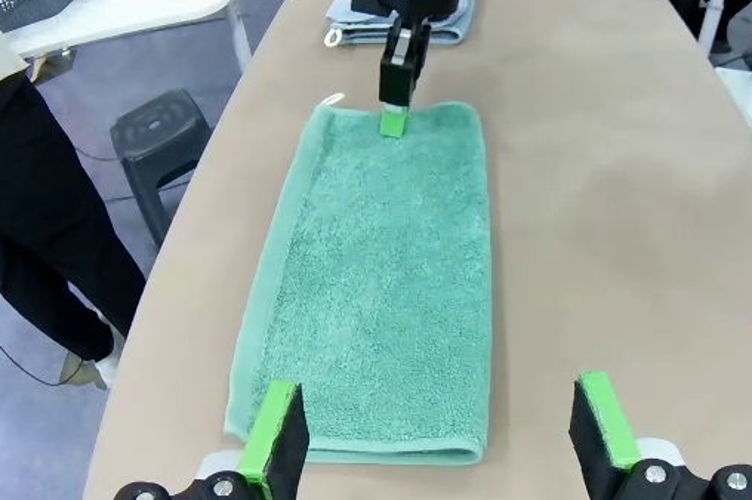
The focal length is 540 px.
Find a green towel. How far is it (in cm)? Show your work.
Location: (369, 309)
Opposite edges: (254, 277), (490, 286)
Apparent size = √((490 - 254)² + (286 - 277)²) = 236 px
Physical size ≈ 18.4 cm
Distance = focal length · physical size / apparent size = 540 · 18.4 / 236 = 42.1 cm
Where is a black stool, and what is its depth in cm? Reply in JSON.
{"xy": [159, 139], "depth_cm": 128.6}
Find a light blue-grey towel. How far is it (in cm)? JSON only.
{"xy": [358, 28], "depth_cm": 63.9}
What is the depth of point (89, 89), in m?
2.28
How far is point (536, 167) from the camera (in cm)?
49.1
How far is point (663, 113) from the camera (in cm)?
54.6
